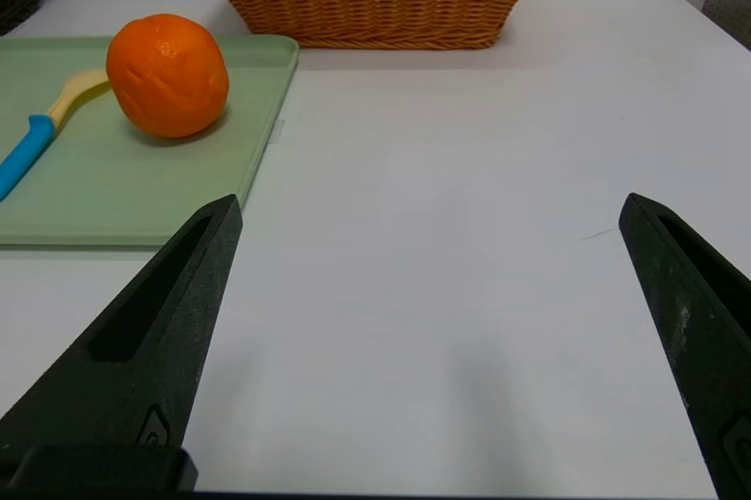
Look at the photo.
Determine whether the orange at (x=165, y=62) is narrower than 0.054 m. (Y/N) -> N
